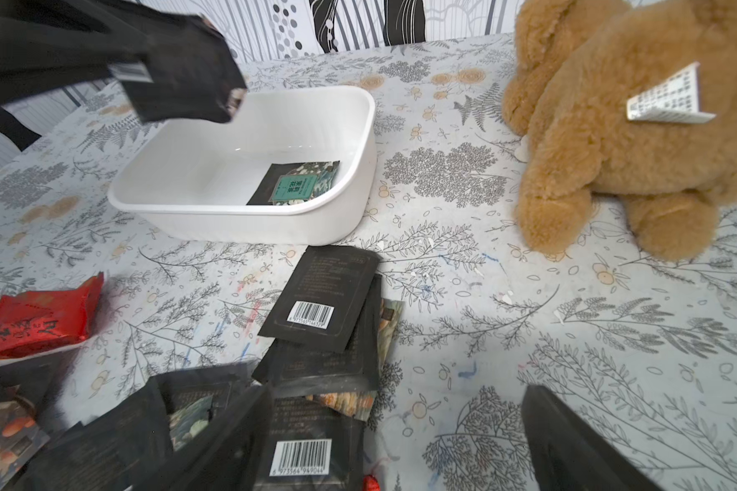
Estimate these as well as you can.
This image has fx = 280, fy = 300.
Operator: How should the jaws travel relative to themselves to get to the white barcode label at [299, 456]?
Robot: 6.0 cm to the left, 9.7 cm down and 3.4 cm forward
Operator: How much farther forward along the gripper's axis is the black tea bag at [302, 371] than the fingertips?
Robot: 7.2 cm
Operator: Operator question: is the black tea bag at [302, 371] on the right of the gripper? Return a boolean.
Robot: false
Operator: Robot self-check: advance 7 cm in gripper direction; still short of the barcode tea bag at [315, 310]? Return a boolean.
Robot: true
